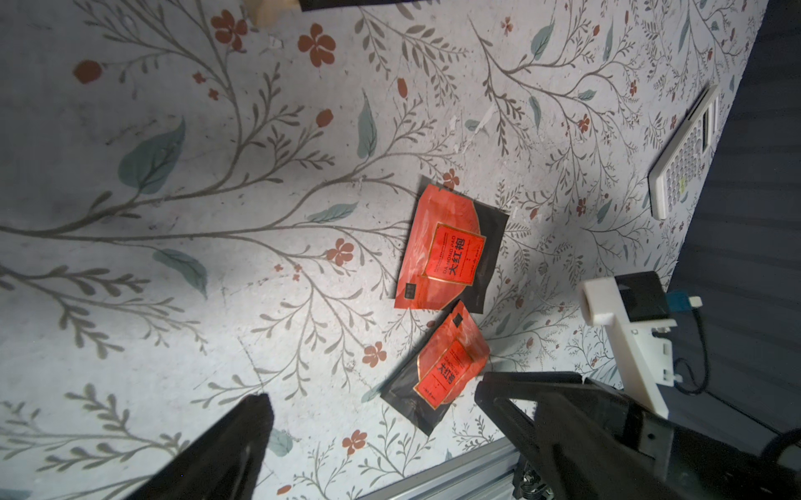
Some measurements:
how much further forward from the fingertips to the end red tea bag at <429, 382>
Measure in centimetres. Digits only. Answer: 8.9
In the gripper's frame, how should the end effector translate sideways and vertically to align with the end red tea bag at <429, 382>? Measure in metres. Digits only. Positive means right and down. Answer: (0.023, 0.097)
